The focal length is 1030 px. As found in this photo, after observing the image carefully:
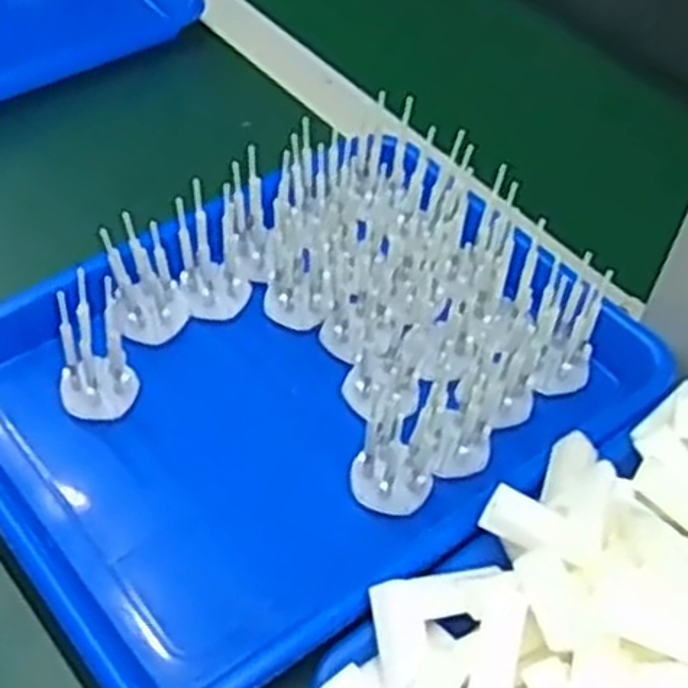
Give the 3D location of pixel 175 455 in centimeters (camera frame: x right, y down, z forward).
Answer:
(-8.6, 5.7, 52.1)

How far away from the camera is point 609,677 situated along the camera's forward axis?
1.326 ft

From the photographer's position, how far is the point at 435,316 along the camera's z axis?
0.557 metres

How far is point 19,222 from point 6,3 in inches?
10.51

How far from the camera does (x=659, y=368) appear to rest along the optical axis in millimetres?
540

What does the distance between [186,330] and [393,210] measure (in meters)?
0.138

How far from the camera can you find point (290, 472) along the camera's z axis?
1.698 ft

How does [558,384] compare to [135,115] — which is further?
[135,115]

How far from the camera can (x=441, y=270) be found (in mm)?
572

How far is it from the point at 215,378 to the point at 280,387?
0.116 ft

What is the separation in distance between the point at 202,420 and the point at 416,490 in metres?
0.120

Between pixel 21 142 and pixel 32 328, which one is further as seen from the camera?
pixel 21 142

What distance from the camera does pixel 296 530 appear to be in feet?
1.622

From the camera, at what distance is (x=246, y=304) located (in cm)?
57.8

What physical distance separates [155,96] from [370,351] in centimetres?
28.5

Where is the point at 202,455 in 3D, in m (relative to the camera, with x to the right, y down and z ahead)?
(-0.073, 0.057, 0.523)

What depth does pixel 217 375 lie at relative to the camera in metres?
0.553

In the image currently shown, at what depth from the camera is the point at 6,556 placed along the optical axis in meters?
0.473

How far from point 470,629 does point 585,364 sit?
176 mm

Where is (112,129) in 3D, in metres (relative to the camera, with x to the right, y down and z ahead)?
(-0.158, -0.144, 0.701)

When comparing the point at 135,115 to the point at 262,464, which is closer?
the point at 262,464
